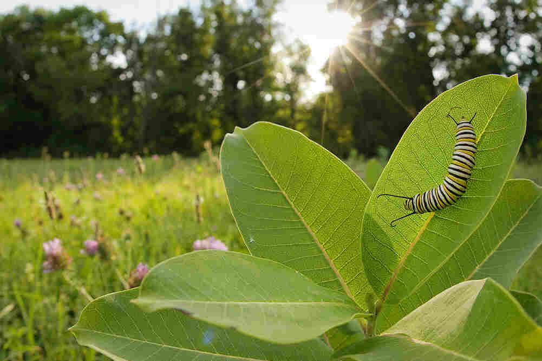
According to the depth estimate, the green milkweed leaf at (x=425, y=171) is twenty-three centimetres from the camera.
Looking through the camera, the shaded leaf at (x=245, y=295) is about twenty centimetres away.
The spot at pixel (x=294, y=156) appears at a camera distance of twenty-five centimetres.
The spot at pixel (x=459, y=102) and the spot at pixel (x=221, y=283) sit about eleven centimetres from each other.
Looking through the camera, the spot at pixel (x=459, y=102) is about twenty-two centimetres away.
